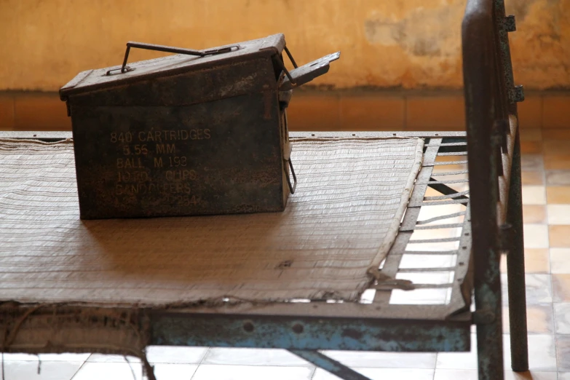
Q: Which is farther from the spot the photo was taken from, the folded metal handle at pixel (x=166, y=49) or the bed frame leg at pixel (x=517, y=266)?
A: The bed frame leg.
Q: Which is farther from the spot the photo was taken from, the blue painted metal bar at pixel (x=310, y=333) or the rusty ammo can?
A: The rusty ammo can.
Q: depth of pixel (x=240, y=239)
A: 1.50m.
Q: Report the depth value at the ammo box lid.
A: 1.59m.
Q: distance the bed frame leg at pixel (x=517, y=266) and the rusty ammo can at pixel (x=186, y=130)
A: 0.60m.
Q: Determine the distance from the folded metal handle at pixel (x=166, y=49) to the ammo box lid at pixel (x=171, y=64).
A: 0.02m.
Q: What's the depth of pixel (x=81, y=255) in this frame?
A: 1.46m.
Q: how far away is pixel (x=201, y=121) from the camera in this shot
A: 1.57m.
